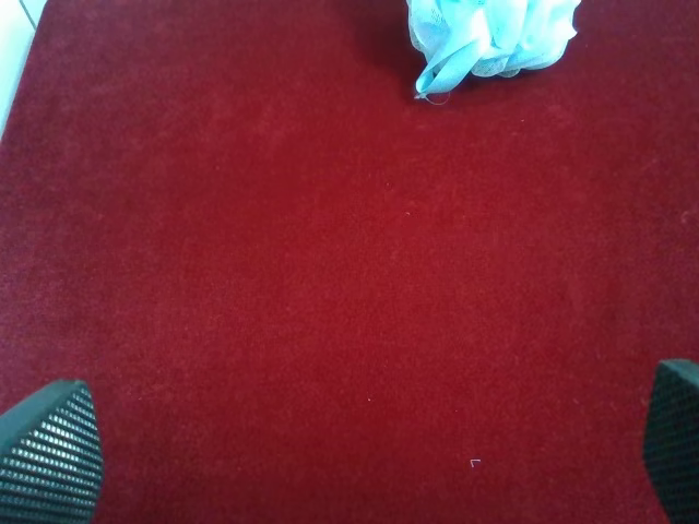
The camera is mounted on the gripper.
### distance camera the point at 594,288
(Unit: cm) No need to be exact.
40cm.

### What's the distance between the point at 61,437 and the point at 600,25 in cm? No need to be exact.
54cm.

### Distance, the point at 558,37 to the point at 131,151 in cm? No need to be exact.
32cm.

### Check which of the point at 518,413 and the point at 61,437 is farther from the camera.
The point at 518,413.

